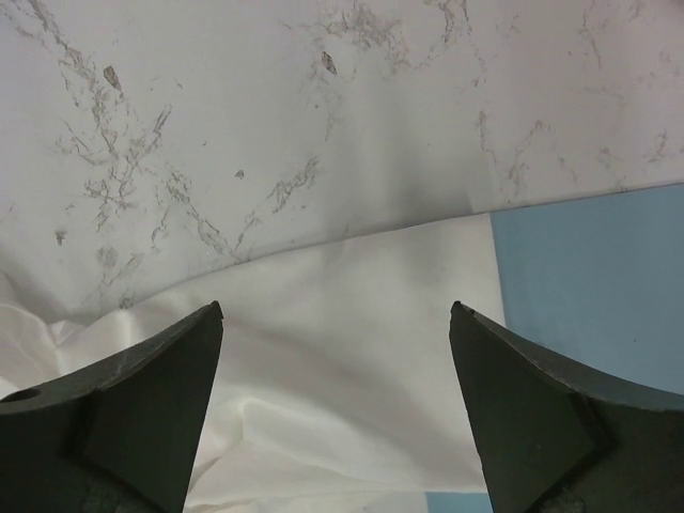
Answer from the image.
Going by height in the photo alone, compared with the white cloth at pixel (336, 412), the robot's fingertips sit higher.
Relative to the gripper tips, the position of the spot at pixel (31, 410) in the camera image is lower.
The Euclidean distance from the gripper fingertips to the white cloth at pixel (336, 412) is 7.2 cm.
